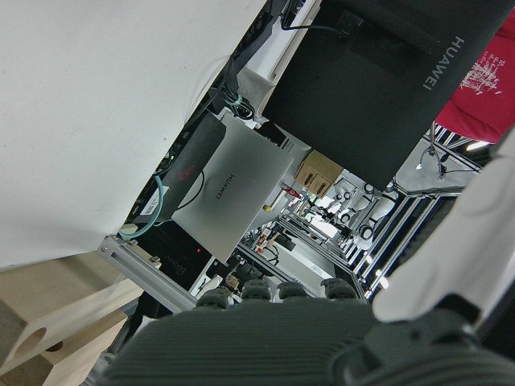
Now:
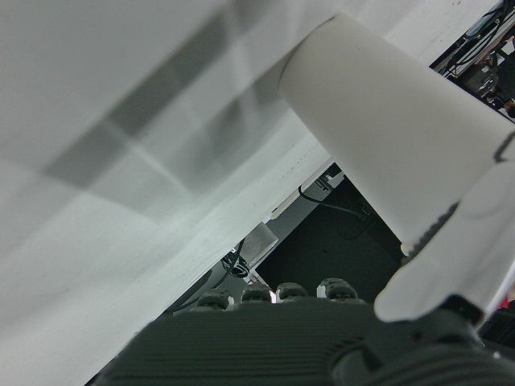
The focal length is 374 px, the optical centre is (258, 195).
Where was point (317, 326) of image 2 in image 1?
on the gripper
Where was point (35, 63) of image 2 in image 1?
out of view
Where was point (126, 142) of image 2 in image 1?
out of view
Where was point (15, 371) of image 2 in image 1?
[76, 92]
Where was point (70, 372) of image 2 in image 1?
[121, 150]
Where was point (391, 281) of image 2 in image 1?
on the gripper
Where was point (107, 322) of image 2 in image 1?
[133, 88]
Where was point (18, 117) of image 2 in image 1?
out of view
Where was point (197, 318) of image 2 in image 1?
on the gripper
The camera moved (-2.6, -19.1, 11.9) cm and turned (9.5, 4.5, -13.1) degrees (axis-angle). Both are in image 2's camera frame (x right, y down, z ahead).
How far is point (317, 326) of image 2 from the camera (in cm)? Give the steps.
In image 1: it moves with the camera, so can't triangulate
Estimated depth ≈ 8.9 cm
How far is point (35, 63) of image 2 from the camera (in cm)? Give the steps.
In image 1: out of view, so can't triangulate
Estimated depth ≈ 8.4 cm
